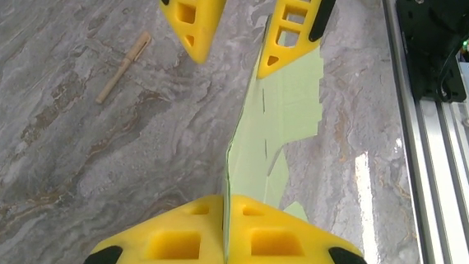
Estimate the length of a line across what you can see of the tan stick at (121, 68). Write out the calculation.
True size ~ 13.5 cm
Edge pixels: (97, 102), (148, 33)
Size in pixels = sqrt((148 - 97)**2 + (102 - 33)**2) = 86 px
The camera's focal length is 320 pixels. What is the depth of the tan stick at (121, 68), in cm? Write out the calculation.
Distance = focal length * true size / size in pixels = 320 * 13.5 / 86 = 50.2 cm
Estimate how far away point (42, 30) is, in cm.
53.6
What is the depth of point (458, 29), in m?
0.413
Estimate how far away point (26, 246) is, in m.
0.372
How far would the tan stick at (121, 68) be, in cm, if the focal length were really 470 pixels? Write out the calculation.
Distance = focal length * true size / size in pixels = 470 * 13.5 / 86 = 73.8 cm
